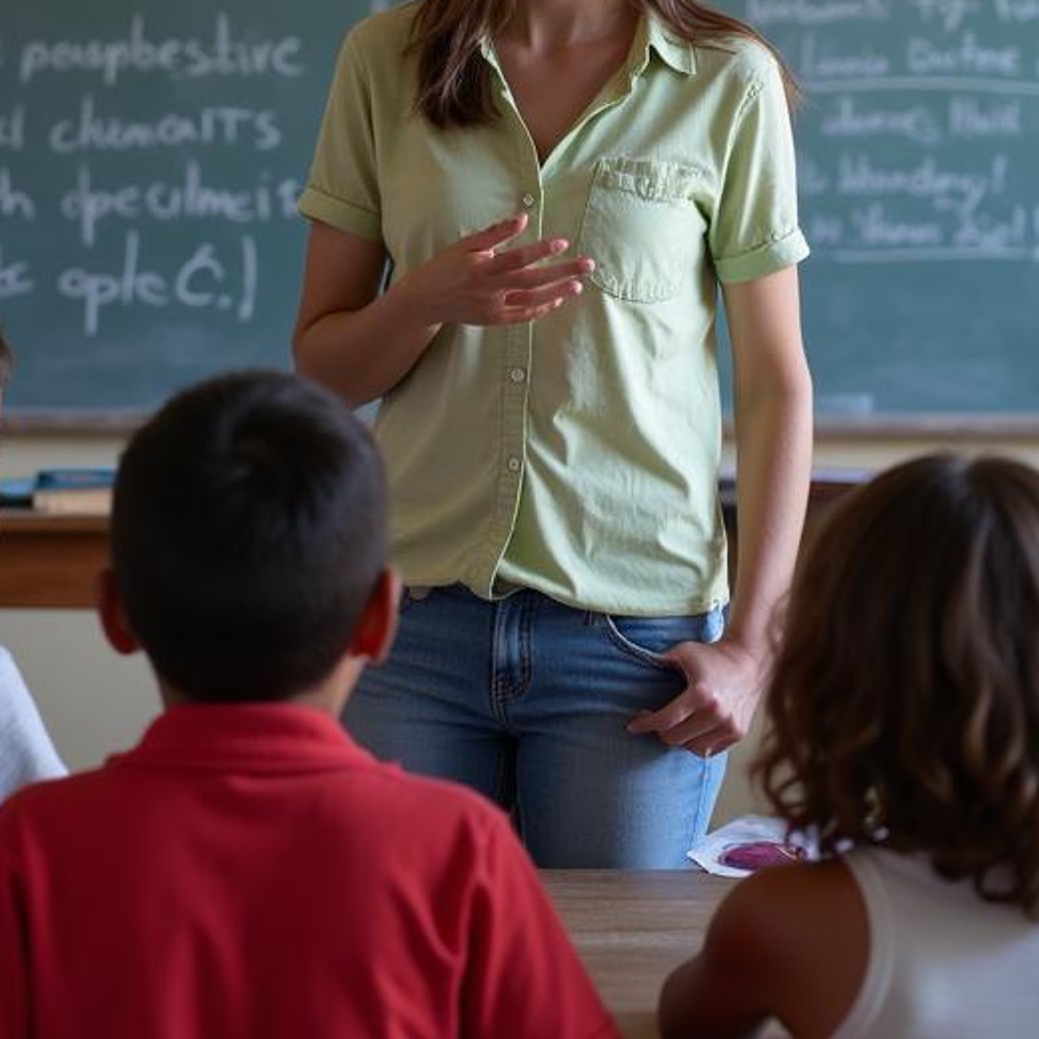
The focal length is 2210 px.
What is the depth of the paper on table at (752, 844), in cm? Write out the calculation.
Edges: (695, 867), (807, 834)
True size ≈ 10.5 cm
Size in the image = √((807 - 695)² + (867 - 834)²) = 117 px
Distance = focal length · true size / size in the image = 2210 · 10.5 / 117 = 198.3 cm
